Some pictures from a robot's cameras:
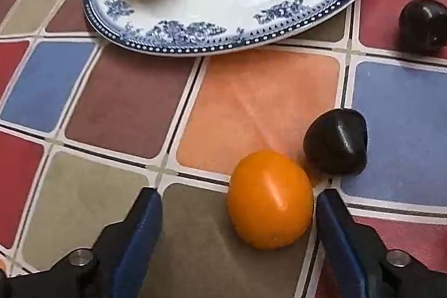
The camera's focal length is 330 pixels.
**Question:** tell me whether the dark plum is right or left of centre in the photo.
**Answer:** right

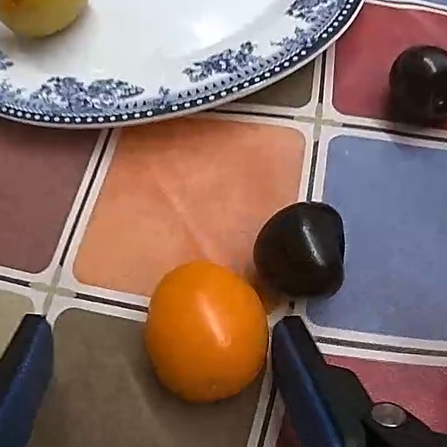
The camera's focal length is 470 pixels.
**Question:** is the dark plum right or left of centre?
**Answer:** right

